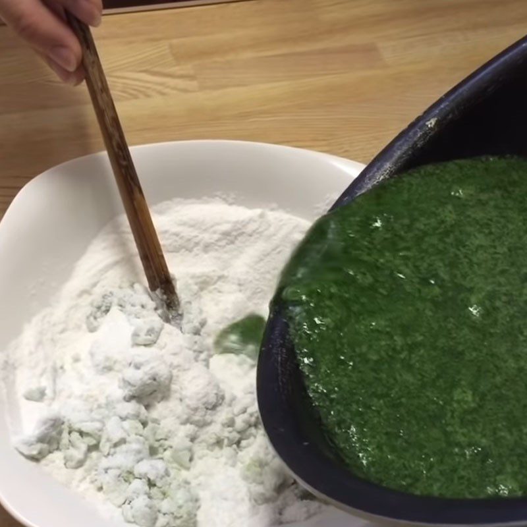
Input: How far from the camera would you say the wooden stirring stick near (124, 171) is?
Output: 74.6 cm.
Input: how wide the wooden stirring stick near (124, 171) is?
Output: Best guess: 1.3 cm.
